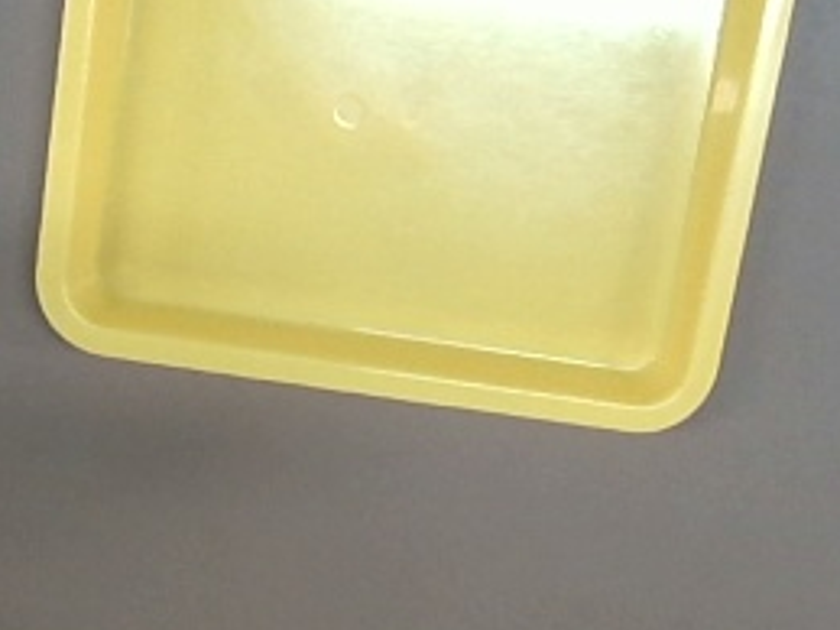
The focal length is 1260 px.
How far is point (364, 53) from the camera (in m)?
0.61
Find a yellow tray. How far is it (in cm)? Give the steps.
Pixel: (413, 99)
Endpoints: (64, 59), (756, 168)
Apparent size = √((756 - 64)² + (168 - 59)²) = 701 px
Real size ≈ 32.8 cm
Distance from the camera = focal length × real size / apparent size = 1260 × 32.8 / 701 = 59.0 cm
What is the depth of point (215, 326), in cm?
62.2
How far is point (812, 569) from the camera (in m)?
0.66
